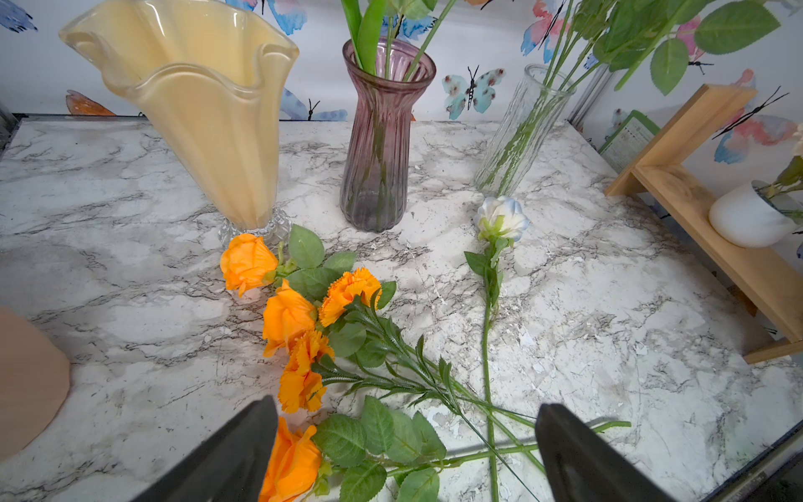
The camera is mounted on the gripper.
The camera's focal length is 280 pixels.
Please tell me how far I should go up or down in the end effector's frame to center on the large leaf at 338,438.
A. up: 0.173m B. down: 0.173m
B. down: 0.173m
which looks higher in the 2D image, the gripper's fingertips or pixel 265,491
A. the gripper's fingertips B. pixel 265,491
A. the gripper's fingertips
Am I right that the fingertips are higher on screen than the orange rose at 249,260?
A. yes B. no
B. no
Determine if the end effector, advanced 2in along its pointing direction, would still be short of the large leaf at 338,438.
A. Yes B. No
A. Yes
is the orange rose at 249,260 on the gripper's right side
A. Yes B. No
B. No
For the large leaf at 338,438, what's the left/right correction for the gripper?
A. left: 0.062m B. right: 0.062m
A. left: 0.062m
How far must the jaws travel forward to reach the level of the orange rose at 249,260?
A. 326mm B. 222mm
B. 222mm
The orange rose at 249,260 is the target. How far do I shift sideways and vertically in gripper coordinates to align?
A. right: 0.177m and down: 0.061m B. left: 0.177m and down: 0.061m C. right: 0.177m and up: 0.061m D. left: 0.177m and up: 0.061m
B. left: 0.177m and down: 0.061m
